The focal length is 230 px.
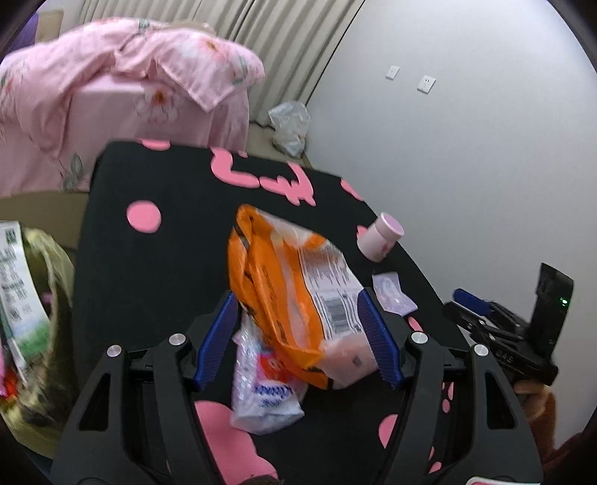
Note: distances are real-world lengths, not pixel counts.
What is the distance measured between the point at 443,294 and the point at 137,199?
2.868ft

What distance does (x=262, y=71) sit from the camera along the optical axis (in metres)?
0.595

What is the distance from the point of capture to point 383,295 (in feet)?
0.987

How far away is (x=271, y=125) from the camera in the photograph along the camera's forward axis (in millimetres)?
2067

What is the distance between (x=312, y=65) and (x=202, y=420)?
2.388 meters

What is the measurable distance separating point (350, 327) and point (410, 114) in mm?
1062

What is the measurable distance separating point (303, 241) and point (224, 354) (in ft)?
0.378

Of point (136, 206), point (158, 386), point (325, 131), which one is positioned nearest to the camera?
point (158, 386)

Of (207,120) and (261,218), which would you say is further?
(207,120)

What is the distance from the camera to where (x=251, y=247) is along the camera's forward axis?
16.4 centimetres

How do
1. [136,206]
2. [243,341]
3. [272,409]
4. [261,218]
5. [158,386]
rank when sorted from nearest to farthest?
[158,386] → [272,409] → [243,341] → [261,218] → [136,206]

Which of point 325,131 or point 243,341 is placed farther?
point 325,131

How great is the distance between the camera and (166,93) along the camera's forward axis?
1.033 feet

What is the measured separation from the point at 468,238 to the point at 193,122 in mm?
839

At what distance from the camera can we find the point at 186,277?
18.3 cm

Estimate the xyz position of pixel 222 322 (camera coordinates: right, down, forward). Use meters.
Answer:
(-0.032, 0.036, 0.091)

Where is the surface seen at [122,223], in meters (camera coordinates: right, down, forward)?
(-0.171, -0.015, 0.179)

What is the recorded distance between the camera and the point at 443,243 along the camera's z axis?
2.304 ft

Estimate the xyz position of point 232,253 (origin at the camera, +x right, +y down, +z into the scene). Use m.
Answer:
(-0.046, 0.011, 0.162)

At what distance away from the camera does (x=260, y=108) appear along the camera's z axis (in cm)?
193.3

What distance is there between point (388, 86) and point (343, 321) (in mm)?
1301

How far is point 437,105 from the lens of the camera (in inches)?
28.05
